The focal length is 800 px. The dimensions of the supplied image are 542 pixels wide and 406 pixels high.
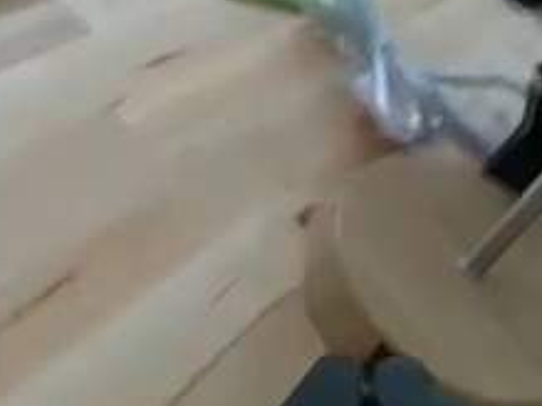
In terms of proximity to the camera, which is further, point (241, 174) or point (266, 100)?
point (266, 100)

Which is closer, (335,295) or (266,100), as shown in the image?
(335,295)

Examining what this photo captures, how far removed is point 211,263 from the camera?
1.168 ft

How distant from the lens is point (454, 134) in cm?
48.3

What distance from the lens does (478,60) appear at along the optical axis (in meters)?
0.549

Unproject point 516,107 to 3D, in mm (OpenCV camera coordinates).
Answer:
(162, -62, 529)

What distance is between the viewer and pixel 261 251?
1.221 feet

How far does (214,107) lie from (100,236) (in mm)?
109

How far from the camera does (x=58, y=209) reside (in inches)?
13.61

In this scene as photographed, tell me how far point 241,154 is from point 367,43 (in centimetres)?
13.5

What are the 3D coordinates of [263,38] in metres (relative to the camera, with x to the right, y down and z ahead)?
(-0.004, -0.096, 0.477)

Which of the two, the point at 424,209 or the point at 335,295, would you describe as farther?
the point at 424,209

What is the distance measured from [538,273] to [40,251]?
230mm

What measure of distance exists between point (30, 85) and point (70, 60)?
0.096ft

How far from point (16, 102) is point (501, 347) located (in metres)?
0.245

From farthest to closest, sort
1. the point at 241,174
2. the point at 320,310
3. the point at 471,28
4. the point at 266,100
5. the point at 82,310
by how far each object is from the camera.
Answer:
the point at 471,28, the point at 266,100, the point at 241,174, the point at 320,310, the point at 82,310

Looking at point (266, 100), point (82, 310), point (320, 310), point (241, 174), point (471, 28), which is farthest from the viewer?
point (471, 28)

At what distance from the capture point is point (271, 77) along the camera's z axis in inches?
17.97

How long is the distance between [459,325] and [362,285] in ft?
0.152

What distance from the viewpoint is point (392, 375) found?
96mm

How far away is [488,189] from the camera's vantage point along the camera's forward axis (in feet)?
1.349

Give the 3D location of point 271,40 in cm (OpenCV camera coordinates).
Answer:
(0.0, -9.5, 47.9)

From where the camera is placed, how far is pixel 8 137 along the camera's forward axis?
14.24 inches
